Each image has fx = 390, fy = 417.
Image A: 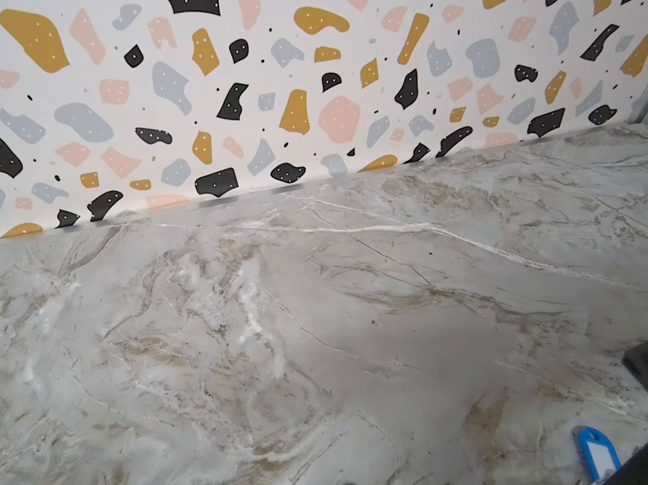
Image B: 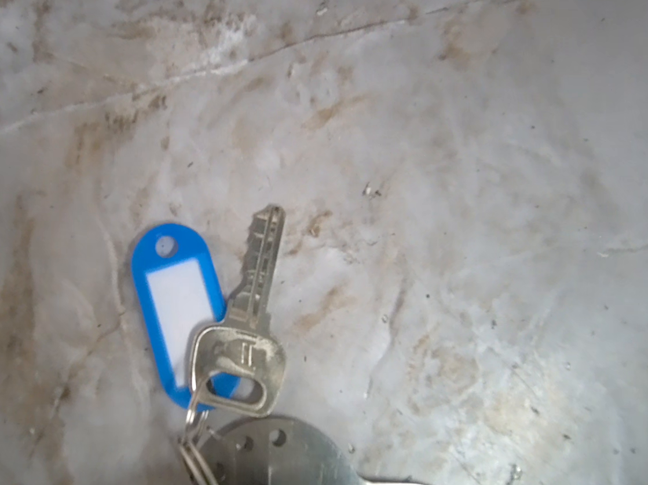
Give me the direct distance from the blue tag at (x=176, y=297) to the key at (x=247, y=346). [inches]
0.9 in
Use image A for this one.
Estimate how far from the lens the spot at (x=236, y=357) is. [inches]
12.7 in
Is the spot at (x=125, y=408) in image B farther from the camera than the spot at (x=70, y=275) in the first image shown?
no
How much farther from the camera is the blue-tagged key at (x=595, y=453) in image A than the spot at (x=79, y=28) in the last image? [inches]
7.4 in
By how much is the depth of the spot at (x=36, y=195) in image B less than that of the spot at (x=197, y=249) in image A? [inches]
12.5 in
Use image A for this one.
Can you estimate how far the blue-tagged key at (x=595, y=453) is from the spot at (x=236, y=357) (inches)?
10.2 in
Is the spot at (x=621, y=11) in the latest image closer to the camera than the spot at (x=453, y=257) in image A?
yes
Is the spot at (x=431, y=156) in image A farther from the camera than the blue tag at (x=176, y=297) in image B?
yes
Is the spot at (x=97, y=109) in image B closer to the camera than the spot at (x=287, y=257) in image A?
yes
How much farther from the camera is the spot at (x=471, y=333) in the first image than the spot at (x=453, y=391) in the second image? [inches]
10.6 in
